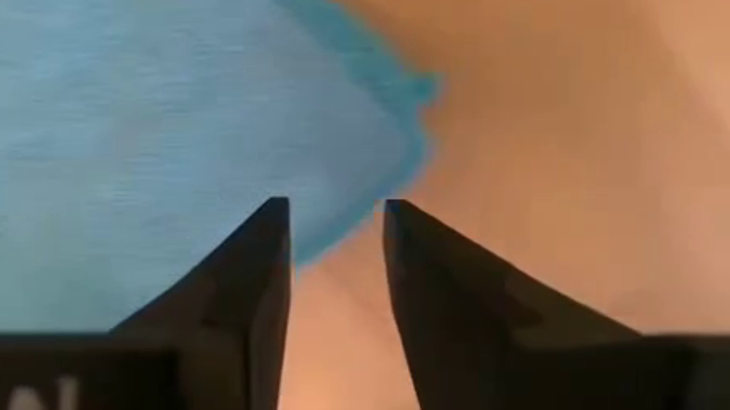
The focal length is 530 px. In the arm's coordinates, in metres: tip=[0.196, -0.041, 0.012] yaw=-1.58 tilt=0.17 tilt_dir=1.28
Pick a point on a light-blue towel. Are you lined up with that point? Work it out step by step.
Light-blue towel: at (69, 75)
Where the gripper would land: (352, 183)
Error right in the picture ≈ -0.072 m
Error up in the picture ≈ 0.026 m
Picture right, in the arm's axes = (cos(yaw), sin(yaw)) = (cos(-1.58), sin(-1.58)) = (-0.009, -1.000)
Picture up, in the arm's axes = (-sin(yaw), cos(yaw)) = (1.000, -0.009)
Move = error right · picture right + error up · picture up = -0.072 · (-0.009, -1.000) + 0.026 · (1.000, -0.009) = (0.027, 0.072) m
Goal = tip + move = (0.196, -0.041) + (0.027, 0.072) = (0.223, 0.031) m
Distance to move = √(0.027² + 0.072²) = 0.077 m
Lined up (within 0.02 m)? 0.077 ≥ 0.02, so no
